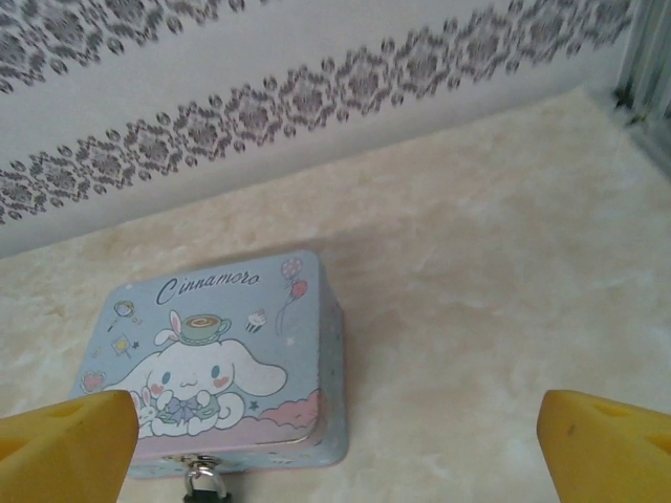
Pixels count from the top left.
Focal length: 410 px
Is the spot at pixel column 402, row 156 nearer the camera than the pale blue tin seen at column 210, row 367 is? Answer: no
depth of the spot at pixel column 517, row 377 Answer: 27.4 cm
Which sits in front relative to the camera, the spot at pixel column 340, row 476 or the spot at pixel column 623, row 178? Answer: the spot at pixel column 340, row 476
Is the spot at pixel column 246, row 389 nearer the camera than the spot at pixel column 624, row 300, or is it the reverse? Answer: the spot at pixel column 246, row 389
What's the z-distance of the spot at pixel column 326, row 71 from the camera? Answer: 40.6 cm
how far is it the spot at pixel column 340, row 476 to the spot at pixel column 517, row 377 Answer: 13.4 cm
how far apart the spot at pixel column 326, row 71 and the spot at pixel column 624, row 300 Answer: 32.3 cm
